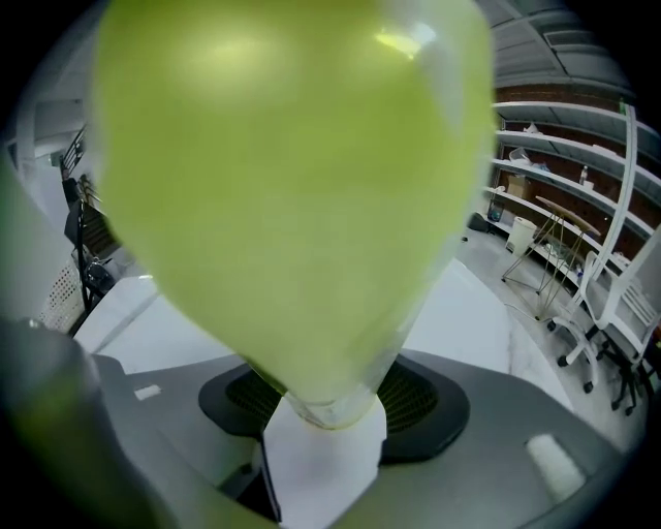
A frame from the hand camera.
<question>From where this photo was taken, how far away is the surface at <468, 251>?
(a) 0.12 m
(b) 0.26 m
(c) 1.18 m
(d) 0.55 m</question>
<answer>(c) 1.18 m</answer>
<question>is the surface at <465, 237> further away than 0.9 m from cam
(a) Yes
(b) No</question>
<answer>(a) Yes</answer>
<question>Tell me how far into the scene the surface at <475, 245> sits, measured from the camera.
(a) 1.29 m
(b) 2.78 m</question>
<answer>(a) 1.29 m</answer>
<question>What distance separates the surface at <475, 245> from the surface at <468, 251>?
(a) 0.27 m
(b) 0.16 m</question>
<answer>(a) 0.27 m</answer>
